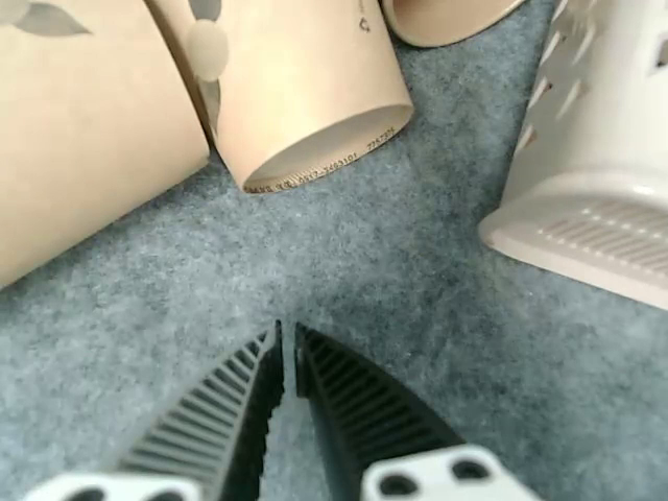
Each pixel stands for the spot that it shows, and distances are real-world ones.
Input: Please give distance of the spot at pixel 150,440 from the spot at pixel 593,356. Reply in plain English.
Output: I get 151 mm.
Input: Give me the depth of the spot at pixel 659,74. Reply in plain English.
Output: Its depth is about 107 mm.
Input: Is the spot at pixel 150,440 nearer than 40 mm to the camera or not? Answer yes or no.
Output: no
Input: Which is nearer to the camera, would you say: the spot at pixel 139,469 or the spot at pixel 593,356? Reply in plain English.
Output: Should be the spot at pixel 139,469.
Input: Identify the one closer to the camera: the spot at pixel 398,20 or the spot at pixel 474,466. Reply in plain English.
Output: It looks like the spot at pixel 474,466 is nearer.
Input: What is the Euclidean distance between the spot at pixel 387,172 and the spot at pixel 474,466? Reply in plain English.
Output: roughly 121 mm
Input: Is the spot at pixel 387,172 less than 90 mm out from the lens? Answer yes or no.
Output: no
